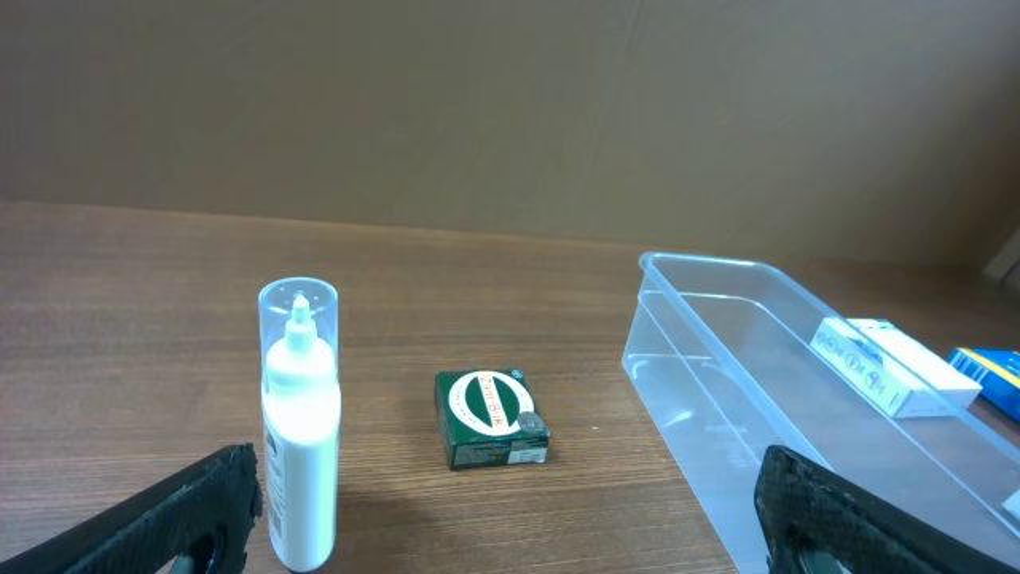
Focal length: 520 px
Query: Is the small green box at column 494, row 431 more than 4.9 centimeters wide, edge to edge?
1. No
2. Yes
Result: 2
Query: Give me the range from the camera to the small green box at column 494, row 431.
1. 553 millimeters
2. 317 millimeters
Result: 2
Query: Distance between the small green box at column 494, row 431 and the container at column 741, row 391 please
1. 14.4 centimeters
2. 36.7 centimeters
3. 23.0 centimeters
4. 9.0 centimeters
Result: 1
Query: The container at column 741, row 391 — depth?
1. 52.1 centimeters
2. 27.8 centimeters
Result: 2
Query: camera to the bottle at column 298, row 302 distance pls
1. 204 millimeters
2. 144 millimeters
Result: 1
